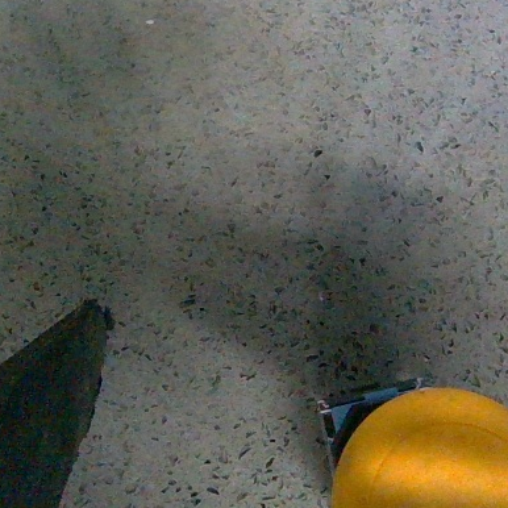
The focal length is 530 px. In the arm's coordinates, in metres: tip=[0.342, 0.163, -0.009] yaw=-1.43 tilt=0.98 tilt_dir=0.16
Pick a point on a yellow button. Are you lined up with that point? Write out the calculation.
Yellow button: at (452, 454)
Spot straight below the gripper: (298, 371)
Error right in the image ≈ 0.020 m
Error up in the image ≈ -0.024 m
Image right, in the arm's axes = (cos(yaw), sin(yaw)) = (cos(-1.43), sin(-1.43)) = (0.140, -0.990)
Image up, in the arm's axes = (-sin(yaw), cos(yaw)) = (0.990, 0.140)
Move = error right × image right + error up × image up = 0.020 × (0.140, -0.990) + (-0.024) × (0.990, 0.140) = (-0.021, -0.023) m
Target = tip + move = (0.342, 0.163) + (-0.021, -0.023) = (0.321, 0.140) m
Length of the move = √((-0.021)² + (-0.023)²) = 0.031 m
Lined up (within 0.02 m)? 0.031 ≥ 0.02, so no
